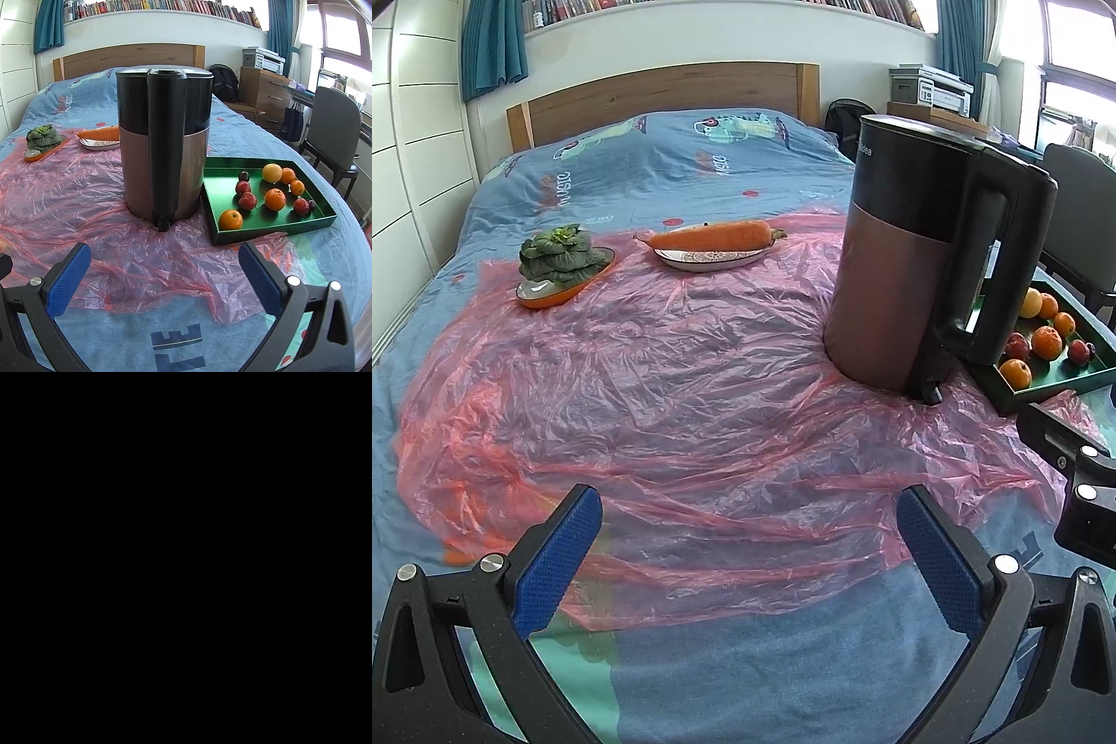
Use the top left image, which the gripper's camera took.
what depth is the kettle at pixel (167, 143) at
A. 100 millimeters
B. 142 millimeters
B

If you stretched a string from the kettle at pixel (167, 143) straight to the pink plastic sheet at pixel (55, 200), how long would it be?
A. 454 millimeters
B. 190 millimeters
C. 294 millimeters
C

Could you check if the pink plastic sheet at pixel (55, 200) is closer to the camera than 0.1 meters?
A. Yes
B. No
B

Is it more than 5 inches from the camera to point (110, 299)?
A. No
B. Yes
B

